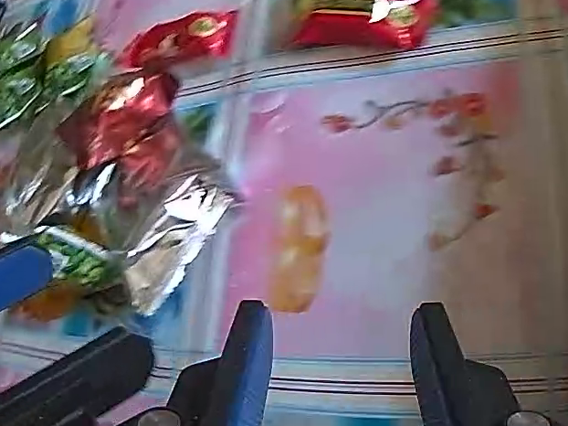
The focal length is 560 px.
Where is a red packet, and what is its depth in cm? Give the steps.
Pixel: (342, 16)
Opposite edges: (302, 18), (431, 22)
Size in pixels = sqrt((431 - 302)^2 + (22 - 18)^2) = 129 px
Physical size: about 6.1 cm
Depth = focal length * physical size / size in pixels = 560 * 6.1 / 129 = 26.5 cm
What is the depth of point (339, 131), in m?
0.248
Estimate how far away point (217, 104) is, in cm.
28.2
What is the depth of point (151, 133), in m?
0.263
